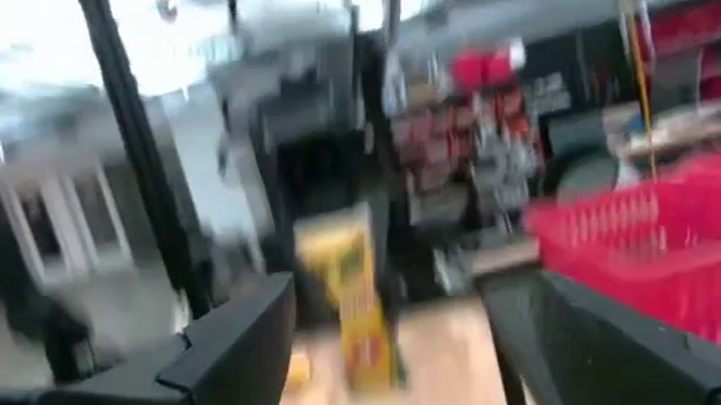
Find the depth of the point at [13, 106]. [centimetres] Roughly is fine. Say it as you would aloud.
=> three hundred ninety-three centimetres
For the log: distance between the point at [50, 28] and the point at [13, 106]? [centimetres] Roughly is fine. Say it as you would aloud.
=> eighty-two centimetres
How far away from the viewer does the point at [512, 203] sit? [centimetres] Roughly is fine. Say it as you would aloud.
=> two hundred thirty-five centimetres
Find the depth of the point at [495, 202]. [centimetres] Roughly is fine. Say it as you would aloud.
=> two hundred thirty-six centimetres
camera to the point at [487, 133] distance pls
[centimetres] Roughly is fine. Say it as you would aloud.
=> two hundred thirty-two centimetres
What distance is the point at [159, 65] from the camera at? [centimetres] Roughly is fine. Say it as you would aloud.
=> three hundred seventy-six centimetres
